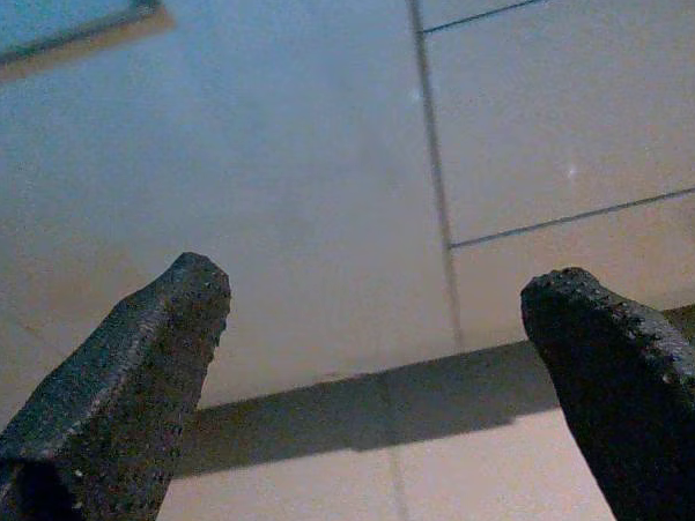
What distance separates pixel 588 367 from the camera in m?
0.08

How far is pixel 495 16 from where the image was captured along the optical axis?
1.206 ft

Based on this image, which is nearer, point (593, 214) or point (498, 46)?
point (498, 46)

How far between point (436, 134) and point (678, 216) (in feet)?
1.15

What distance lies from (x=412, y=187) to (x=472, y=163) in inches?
2.59

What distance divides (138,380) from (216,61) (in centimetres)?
35.8

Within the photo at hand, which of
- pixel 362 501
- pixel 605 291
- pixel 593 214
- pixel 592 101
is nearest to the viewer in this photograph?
pixel 605 291

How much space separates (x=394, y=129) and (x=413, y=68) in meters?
0.06

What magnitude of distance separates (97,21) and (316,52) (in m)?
0.16

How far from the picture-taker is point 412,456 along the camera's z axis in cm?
74.8

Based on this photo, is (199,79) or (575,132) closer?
(199,79)

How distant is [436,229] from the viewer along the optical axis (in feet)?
1.78

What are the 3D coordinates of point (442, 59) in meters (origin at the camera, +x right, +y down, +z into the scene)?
(0.080, -0.171, 0.390)

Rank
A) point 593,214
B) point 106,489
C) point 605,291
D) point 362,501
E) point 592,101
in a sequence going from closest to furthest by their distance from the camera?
1. point 106,489
2. point 605,291
3. point 592,101
4. point 593,214
5. point 362,501

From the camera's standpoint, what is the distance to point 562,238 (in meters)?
0.58

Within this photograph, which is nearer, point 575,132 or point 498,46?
point 498,46

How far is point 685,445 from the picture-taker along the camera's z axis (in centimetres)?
6.1

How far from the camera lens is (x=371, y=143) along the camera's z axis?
0.45 meters

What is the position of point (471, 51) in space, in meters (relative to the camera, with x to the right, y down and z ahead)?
(0.104, -0.176, 0.388)

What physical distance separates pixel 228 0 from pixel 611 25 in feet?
1.02

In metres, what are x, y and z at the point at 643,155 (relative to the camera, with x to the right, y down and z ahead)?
(0.314, -0.112, 0.490)

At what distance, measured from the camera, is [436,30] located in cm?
37.2

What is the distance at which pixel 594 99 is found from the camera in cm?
43.3
